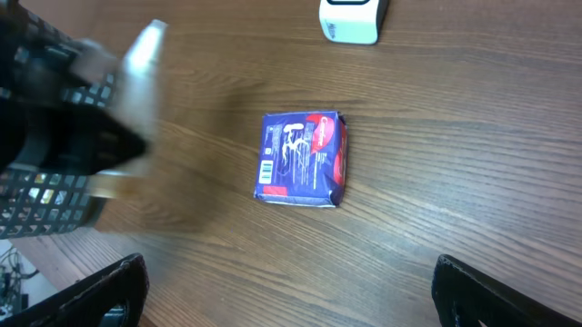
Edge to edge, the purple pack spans 5 in.
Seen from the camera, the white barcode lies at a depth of 17 in.
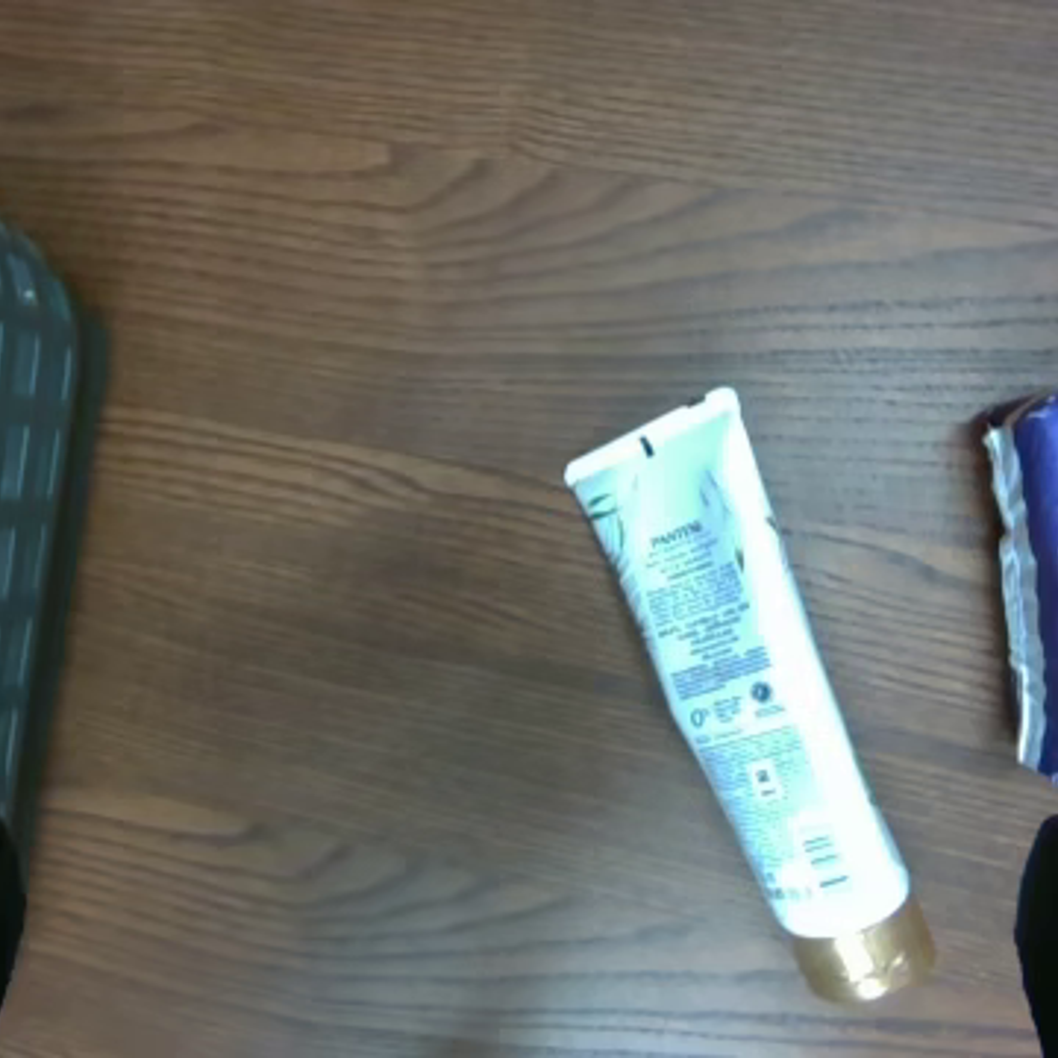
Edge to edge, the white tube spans 2 in.
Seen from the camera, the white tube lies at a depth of 14 in.
